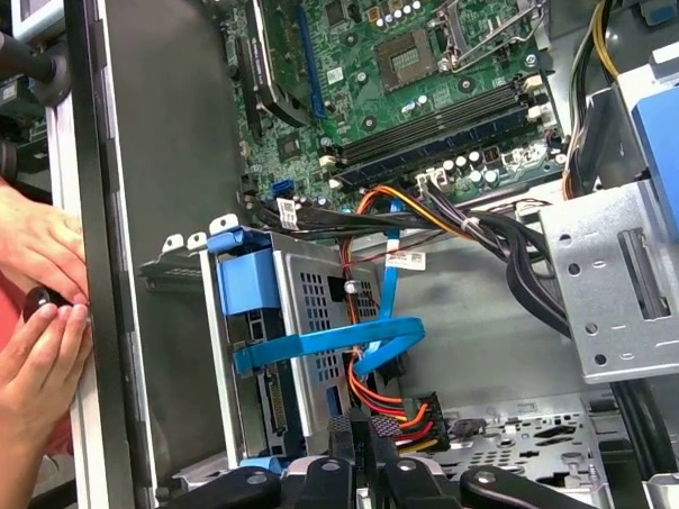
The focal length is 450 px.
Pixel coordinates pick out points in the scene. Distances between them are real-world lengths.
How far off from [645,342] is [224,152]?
12.70 inches

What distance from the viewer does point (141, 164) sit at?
0.262m

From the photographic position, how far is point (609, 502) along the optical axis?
0.135 metres

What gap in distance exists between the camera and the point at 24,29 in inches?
21.50

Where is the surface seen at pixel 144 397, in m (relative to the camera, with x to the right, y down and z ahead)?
(-0.097, 0.071, 0.218)

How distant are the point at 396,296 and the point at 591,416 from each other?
14.9 centimetres

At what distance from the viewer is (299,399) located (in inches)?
7.98

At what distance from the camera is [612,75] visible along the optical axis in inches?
10.27

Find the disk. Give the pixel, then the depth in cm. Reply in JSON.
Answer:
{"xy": [270, 328], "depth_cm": 21.1}

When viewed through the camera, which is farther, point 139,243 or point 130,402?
point 139,243

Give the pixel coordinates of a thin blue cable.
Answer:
[335, 344]

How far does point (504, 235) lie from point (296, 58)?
0.703 ft

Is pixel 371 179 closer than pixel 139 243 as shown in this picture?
No

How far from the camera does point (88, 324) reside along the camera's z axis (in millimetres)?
461

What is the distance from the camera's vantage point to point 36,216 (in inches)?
19.35

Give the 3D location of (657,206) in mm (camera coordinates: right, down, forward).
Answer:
(101, -15, 142)

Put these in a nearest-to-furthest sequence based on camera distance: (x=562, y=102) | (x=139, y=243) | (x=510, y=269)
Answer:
(x=510, y=269)
(x=139, y=243)
(x=562, y=102)

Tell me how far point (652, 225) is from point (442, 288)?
7.62 inches

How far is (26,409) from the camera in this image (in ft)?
1.431
